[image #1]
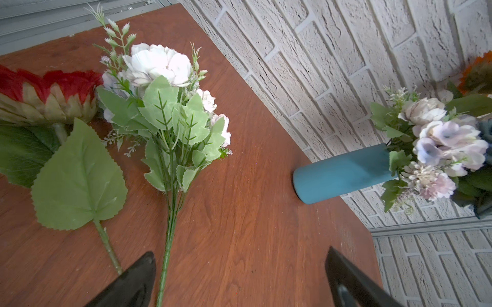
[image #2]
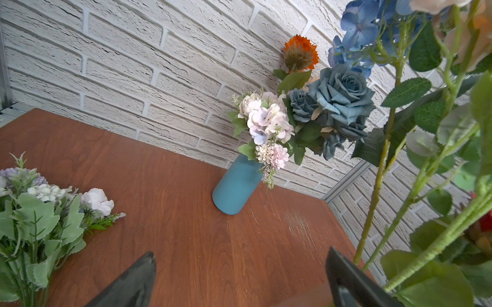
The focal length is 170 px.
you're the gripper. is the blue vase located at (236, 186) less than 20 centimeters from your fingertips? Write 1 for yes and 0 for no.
0
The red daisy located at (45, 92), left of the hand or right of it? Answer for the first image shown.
left
